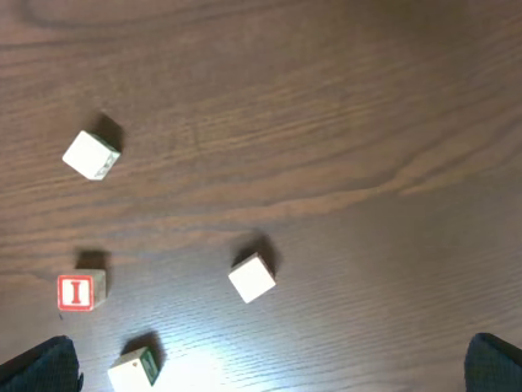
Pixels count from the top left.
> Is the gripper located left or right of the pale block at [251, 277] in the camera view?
right
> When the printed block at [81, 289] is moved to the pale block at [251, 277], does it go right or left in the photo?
right
